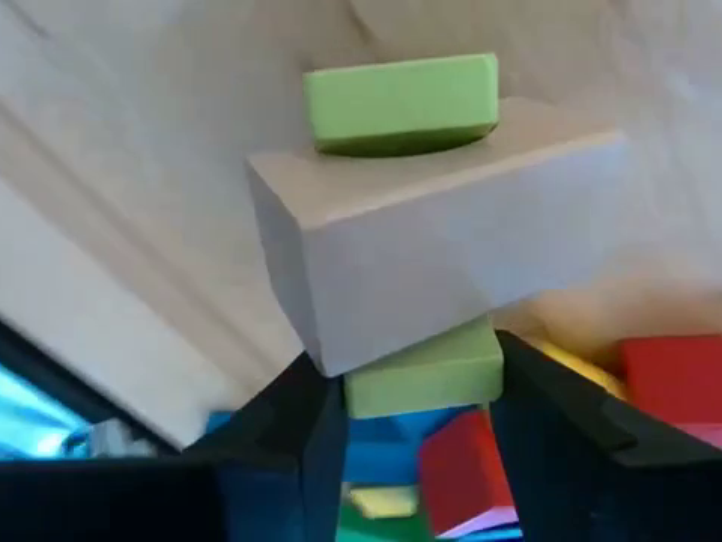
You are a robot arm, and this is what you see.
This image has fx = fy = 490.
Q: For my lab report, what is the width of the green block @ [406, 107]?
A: about 1.4 centimetres
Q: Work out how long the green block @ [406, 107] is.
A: about 3.0 centimetres
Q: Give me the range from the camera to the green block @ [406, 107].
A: about 7.7 centimetres
